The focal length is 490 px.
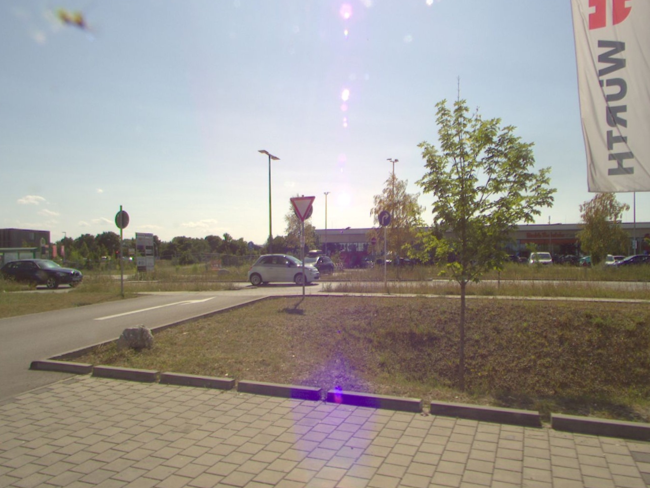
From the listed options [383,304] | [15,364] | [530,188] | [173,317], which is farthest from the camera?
[383,304]

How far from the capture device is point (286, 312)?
11.7 m

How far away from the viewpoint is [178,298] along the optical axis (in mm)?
15118

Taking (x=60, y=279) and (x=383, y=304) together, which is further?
(x=60, y=279)

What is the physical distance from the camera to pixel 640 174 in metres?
8.83

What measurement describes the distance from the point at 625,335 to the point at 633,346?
13.9 inches

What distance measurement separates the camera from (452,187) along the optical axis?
9396mm

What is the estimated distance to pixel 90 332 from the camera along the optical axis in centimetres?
937

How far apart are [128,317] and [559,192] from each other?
9371mm

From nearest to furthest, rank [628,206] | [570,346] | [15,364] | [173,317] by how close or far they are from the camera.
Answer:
[15,364] < [570,346] < [173,317] < [628,206]

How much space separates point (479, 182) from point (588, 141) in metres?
2.82

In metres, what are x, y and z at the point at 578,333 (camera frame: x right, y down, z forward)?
(5.57, 1.89, 10.53)

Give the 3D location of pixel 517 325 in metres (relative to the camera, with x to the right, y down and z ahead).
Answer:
(4.45, 1.81, 11.13)

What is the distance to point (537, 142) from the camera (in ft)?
25.4

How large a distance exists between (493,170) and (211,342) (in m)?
5.61

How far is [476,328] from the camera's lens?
11.4 m

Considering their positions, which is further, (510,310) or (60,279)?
(60,279)

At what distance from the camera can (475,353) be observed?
10.6 m

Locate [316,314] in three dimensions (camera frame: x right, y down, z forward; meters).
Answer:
(-0.20, 1.64, 11.71)

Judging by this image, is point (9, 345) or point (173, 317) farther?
point (173, 317)

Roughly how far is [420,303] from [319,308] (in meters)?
2.67

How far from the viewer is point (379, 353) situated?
35.2 ft

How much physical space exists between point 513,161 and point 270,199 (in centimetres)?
2099
